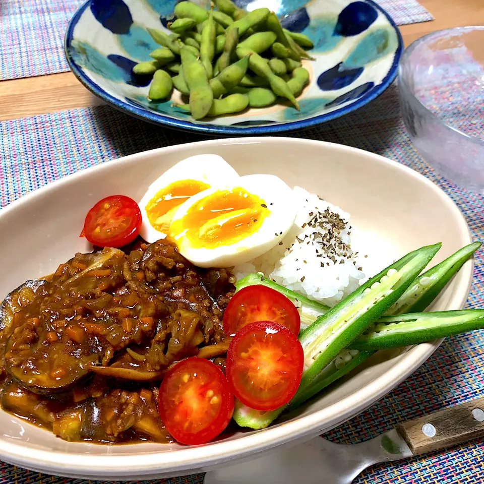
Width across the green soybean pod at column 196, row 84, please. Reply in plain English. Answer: From the image, the width of the green soybean pod at column 196, row 84 is estimated at 0.4in.
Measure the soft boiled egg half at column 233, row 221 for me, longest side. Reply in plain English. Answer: In real life, the soft boiled egg half at column 233, row 221 is about 2.1in long.
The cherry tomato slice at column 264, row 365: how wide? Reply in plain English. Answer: The width of the cherry tomato slice at column 264, row 365 is 1.0in.
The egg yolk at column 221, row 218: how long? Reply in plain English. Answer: The real-world length of the egg yolk at column 221, row 218 comes to approximately 1.7in.
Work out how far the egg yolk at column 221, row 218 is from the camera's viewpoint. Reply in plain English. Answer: The depth of the egg yolk at column 221, row 218 is 10.9in.
